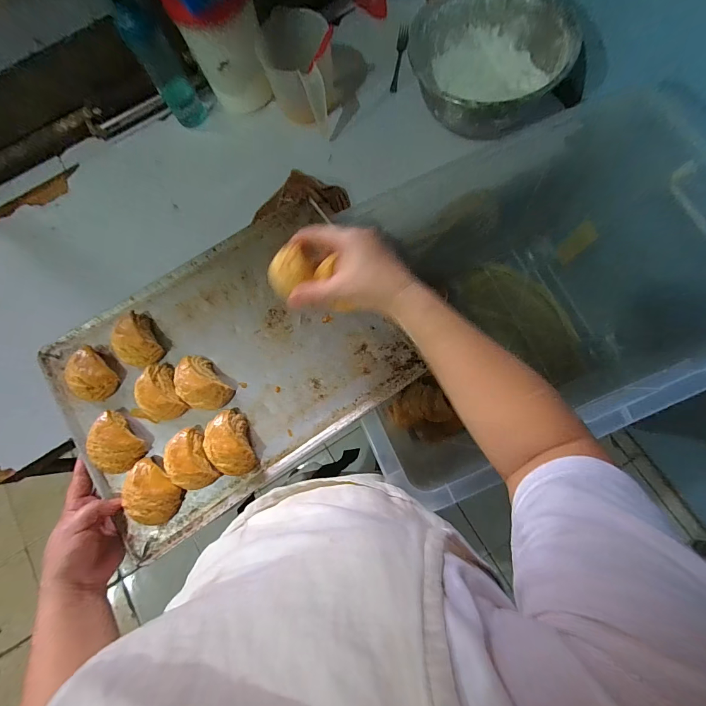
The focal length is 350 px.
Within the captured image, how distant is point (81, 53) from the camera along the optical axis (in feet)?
2.535

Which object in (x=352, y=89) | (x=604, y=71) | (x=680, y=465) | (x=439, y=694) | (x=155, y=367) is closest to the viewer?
(x=439, y=694)

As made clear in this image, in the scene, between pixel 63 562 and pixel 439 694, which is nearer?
pixel 439 694

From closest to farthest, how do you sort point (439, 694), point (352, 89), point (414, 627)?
point (439, 694) → point (414, 627) → point (352, 89)

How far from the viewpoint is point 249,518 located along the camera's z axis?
366 millimetres

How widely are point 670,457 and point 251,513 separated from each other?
1.498 metres

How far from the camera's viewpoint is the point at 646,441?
128.3cm

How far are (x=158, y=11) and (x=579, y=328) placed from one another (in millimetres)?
1088

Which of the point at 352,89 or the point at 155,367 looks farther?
the point at 352,89

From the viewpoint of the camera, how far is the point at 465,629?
0.558 ft

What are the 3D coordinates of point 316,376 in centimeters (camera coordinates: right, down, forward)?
(-5.1, 3.3, 48.9)

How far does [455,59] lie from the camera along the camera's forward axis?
0.771 metres

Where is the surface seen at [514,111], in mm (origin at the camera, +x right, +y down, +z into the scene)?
(292, -435, 633)

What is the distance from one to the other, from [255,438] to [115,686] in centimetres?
28.6

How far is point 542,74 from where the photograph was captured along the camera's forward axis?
69.7 cm

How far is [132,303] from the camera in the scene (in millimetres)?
509

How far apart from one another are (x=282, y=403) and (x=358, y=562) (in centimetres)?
28.8

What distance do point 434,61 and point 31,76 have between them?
0.884 meters

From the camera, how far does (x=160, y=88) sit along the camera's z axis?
770 mm

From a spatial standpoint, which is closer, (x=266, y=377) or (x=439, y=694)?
(x=439, y=694)

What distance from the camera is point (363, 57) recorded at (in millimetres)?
833

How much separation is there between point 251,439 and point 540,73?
874 millimetres

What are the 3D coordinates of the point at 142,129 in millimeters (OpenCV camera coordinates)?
(-516, -549, 861)
